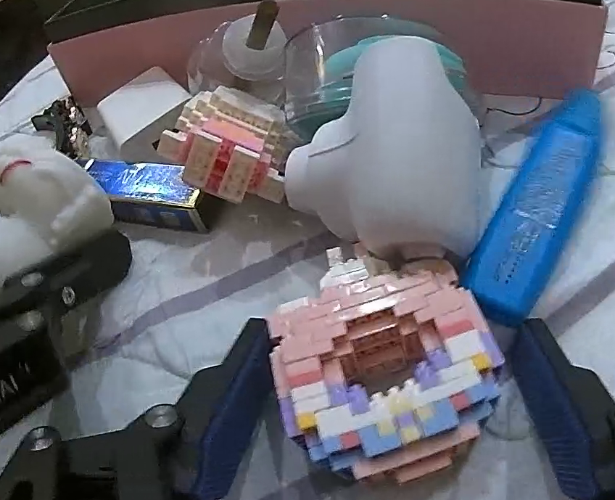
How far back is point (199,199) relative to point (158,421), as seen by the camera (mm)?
71
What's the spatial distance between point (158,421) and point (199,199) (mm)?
87
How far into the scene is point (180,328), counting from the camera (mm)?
133
